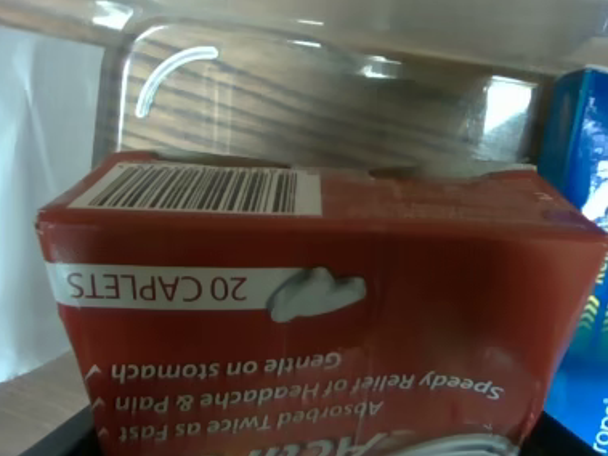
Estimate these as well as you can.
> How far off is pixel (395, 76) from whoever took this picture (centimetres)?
The camera is 14.2cm from pixel (395, 76).
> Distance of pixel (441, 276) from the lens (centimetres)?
Looks like 6.2cm.
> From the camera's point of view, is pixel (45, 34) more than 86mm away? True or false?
True
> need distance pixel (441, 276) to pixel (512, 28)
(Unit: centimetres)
That's roughly 9.9cm.
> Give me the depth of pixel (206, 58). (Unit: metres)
Approximately 0.152m.
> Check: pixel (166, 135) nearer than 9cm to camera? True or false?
False
